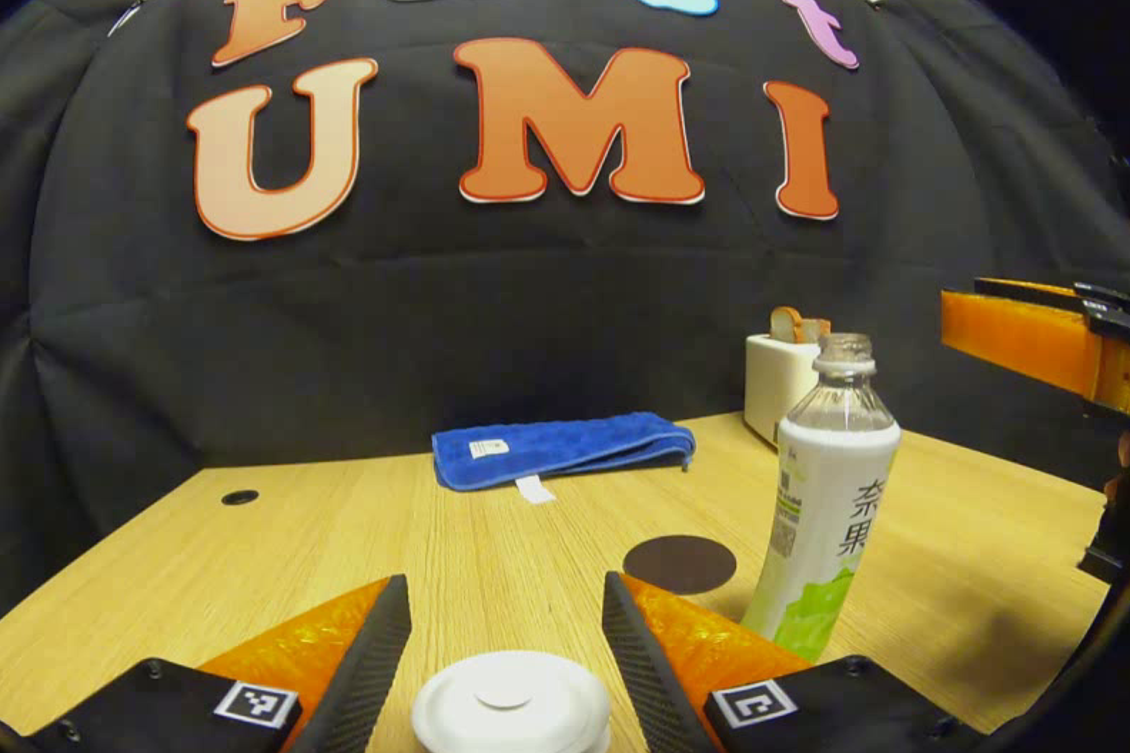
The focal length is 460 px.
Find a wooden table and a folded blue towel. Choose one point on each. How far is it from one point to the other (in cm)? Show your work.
Wooden table: at (301, 555), depth ≈ 39.5 cm
Folded blue towel: at (562, 447), depth ≈ 60.3 cm
Offset in the image plane ≈ 29.8 cm
Depth offset = 60.3 - 39.5 = 20.8 cm
Straight-line distance = √(offset in the image plane² + depth offset²) = √(29.8² + 20.8²) = 36.3 cm
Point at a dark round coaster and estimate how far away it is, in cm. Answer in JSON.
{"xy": [679, 564], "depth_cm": 34.0}
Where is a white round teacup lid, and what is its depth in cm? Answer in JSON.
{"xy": [512, 719], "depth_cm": 13.6}
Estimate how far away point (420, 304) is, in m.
0.592
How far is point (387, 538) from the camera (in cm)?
44.0
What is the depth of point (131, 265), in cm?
49.3
